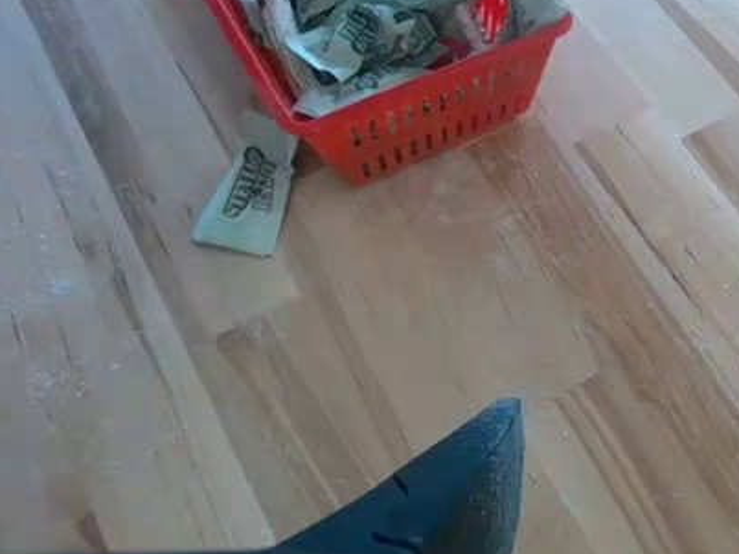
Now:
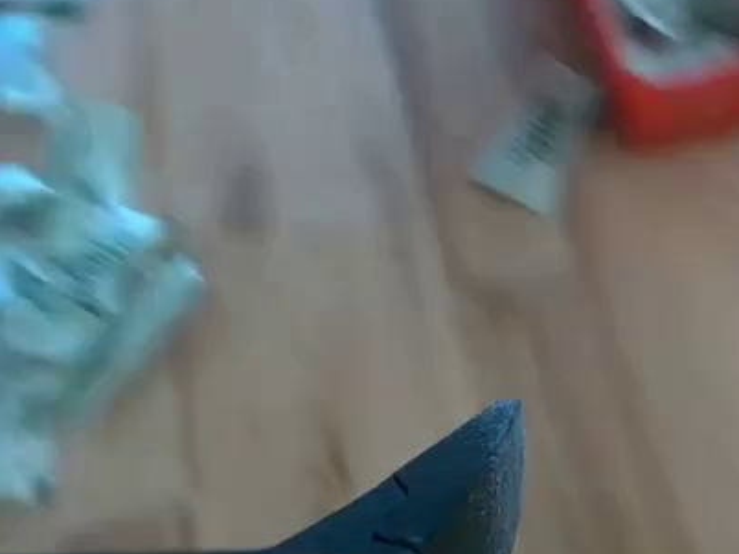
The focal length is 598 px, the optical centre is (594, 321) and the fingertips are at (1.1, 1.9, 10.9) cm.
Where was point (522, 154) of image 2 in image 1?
[238, 206]
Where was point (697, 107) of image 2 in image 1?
[391, 135]
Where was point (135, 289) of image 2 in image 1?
out of view
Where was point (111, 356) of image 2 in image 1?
out of view
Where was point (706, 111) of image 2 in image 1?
[400, 137]
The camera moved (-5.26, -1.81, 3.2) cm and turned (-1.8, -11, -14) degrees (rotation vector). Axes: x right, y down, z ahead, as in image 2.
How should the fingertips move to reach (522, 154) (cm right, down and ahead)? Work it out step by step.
Same point in image 1: (238, 206)
Lens distortion: small
Without the rotation = (238, 206) rotated by (1.8, 11, 14) degrees = (412, 133)
Parallax in x = 412 - 522 = -110 px
Pixels from centre = 412 - 594 = -182 px
Depth = (focal length * move right - pixels from centre * move ahead) / parallax = (598 * (-5.26) - (-182) * 3.2) / (-110) = (-3145.48 - (-582.4)) / (-110) = -2563.08 / (-110) = 23.3 cm
Right of the camera = (x - centre x) * depth / focal length = (522 - 594) * 23.3 / 598 = -2.8 cm
Down from the camera = (y - centre y) * depth / focal length = (154 - 321) * 23.3 / 598 = -6.5 cm
From the fingertips = (right, down, depth) - fingertips = (-2.8, -6.5, 23.3) - (1.1, 1.9, 10.9) = (-3.9, -8.4, 12.4) cm
Would closing now pinch that exact spot? no
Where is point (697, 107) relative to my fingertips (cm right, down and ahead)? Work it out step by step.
Same point in image 1: (391, 135)
Lens distortion: small
Without the rotation = (391, 135) rotated by (1.8, 11, 14) degrees = (561, 93)
Parallax in x = 561 - 697 = -136 px
Pixels from centre = 561 - 594 = -33 px
Depth = (focal length * move right - pixels from centre * move ahead) / parallax = (598 * (-5.26) - (-33) * 3.2) / (-136) = (-3145.48 - (-105.6)) / (-136) = -3039.88 / (-136) = 22.4 cm
Right of the camera = (x - centre x) * depth / focal length = (697 - 594) * 22.4 / 598 = 3.9 cm
Down from the camera = (y - centre y) * depth / focal length = (107 - 321) * 22.4 / 598 = -8.0 cm
From the fingertips = (right, down, depth) - fingertips = (3.9, -8.0, 22.4) - (1.1, 1.9, 10.9) = (2.8, -9.9, 11.5) cm
Would closing now pinch that exact spot? no
